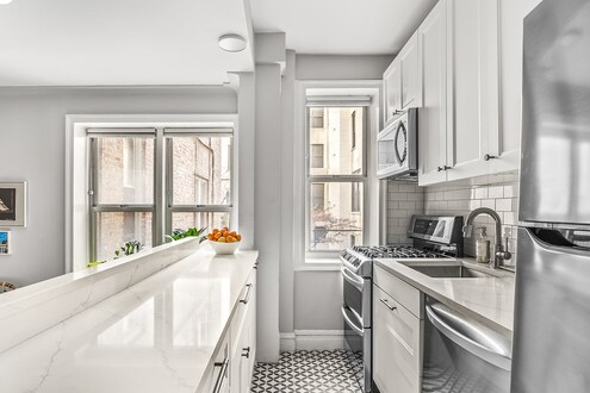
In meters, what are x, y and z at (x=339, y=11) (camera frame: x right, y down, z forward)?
(0.30, -1.31, 2.63)

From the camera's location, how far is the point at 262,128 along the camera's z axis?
2903mm

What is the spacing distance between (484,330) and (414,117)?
1615 mm

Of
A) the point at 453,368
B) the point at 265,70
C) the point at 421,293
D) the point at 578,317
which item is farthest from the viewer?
the point at 265,70

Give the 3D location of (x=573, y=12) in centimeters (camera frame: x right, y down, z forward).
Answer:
(50, -33, 70)

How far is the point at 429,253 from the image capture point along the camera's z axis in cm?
256

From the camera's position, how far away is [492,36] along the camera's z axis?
1.64 m

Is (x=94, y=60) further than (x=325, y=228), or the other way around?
(x=325, y=228)

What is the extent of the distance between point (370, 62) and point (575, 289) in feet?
9.76

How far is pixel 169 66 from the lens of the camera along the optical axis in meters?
2.84

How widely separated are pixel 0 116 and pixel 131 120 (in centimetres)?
130

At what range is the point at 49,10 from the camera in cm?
197

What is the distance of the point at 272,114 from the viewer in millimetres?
2906

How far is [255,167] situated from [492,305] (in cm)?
202

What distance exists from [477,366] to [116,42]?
272 centimetres

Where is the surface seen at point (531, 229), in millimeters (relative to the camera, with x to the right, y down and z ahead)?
(497, 72, 799)

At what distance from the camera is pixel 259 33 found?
9.51 ft

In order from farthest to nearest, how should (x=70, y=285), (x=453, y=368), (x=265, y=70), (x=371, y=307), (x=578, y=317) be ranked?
(x=265, y=70), (x=371, y=307), (x=453, y=368), (x=70, y=285), (x=578, y=317)

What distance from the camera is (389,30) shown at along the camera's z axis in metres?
2.91

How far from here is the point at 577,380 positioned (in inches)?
25.4

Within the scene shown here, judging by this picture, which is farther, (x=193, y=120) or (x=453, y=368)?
(x=193, y=120)

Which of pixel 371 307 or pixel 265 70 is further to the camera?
pixel 265 70

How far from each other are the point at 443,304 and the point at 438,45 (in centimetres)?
152
